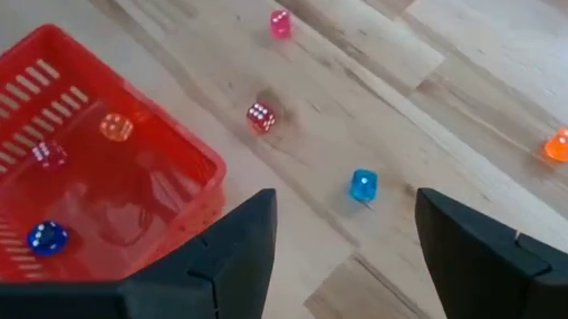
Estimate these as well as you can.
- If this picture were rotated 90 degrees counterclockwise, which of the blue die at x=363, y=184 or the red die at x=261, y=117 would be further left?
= the red die
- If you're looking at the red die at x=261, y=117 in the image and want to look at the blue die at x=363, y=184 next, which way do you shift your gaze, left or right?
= right
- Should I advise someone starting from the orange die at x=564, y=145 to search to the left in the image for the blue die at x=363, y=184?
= yes
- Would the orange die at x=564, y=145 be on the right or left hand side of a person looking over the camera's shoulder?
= right
